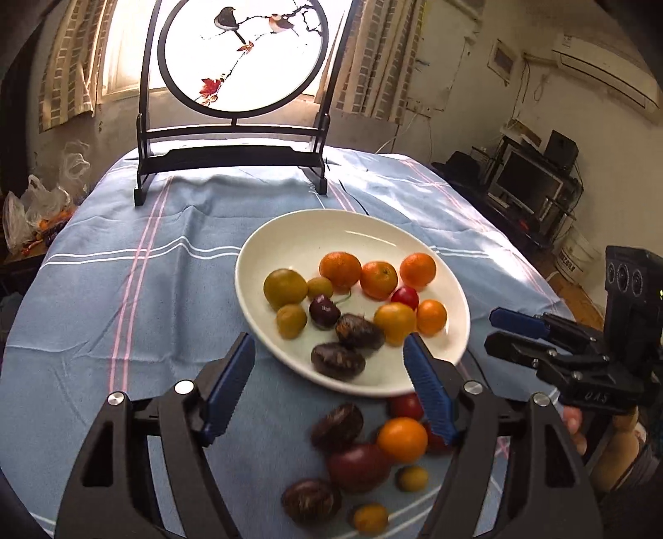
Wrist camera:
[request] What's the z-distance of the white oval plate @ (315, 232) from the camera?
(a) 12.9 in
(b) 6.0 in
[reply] (a)
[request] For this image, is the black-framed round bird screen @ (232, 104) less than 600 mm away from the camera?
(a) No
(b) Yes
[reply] (b)
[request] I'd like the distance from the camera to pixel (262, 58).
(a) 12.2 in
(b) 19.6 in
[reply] (a)
